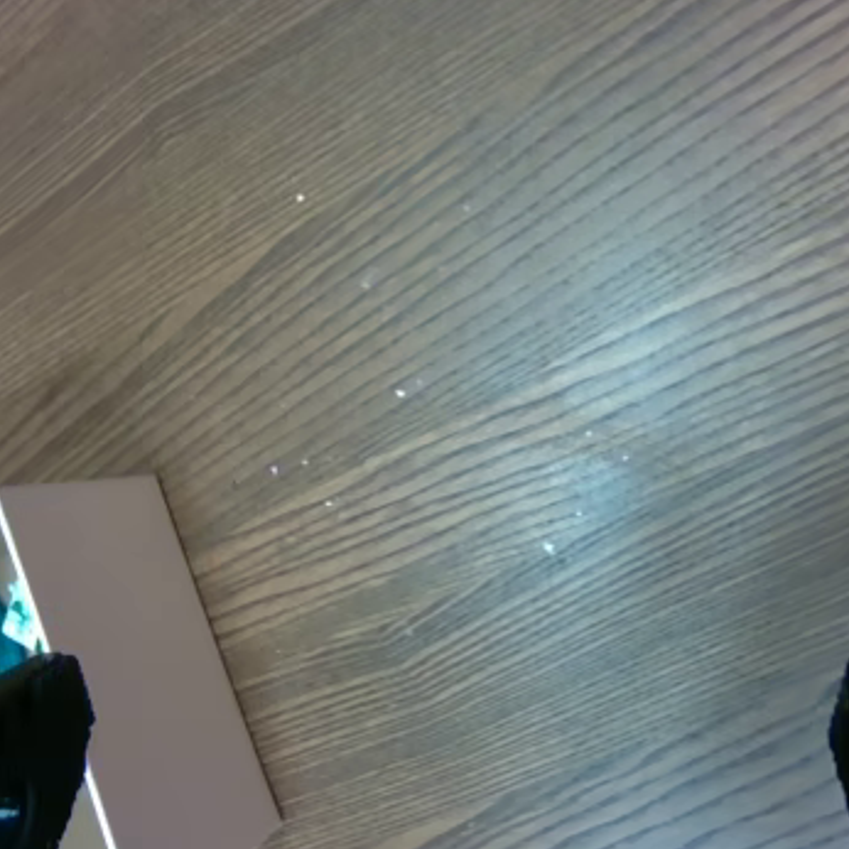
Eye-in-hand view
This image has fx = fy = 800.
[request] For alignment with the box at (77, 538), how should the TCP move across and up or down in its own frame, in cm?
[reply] left 16.3 centimeters / down 12.2 centimeters
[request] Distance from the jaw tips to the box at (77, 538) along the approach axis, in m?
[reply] approximately 0.217 meters
